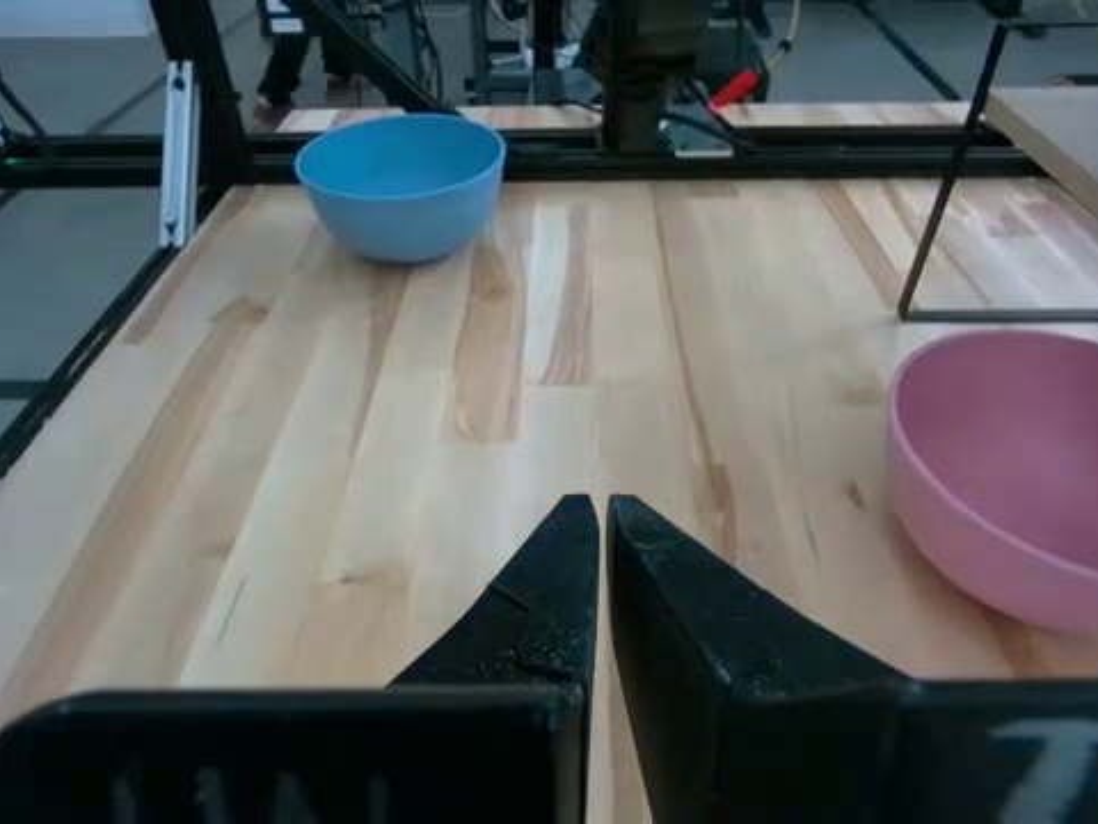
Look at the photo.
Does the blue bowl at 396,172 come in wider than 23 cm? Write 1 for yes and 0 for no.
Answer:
0
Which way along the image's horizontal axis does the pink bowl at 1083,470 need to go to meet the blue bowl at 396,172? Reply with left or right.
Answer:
left
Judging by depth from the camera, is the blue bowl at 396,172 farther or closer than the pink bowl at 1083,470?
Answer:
farther
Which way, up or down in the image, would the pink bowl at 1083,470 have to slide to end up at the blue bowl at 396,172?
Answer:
up
